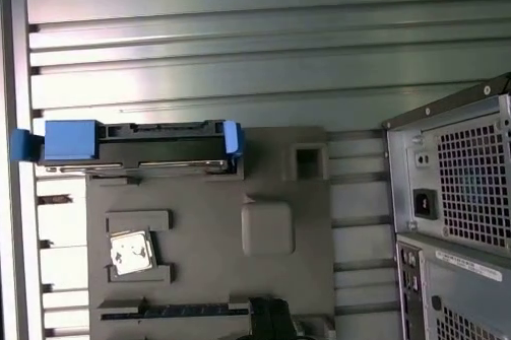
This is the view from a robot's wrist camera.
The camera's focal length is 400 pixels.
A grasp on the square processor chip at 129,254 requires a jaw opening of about 3.5 centimeters.
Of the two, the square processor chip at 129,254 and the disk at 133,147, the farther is the square processor chip.
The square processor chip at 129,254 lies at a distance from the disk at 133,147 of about 16.1 centimeters.
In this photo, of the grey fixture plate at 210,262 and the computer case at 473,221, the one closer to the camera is the computer case.
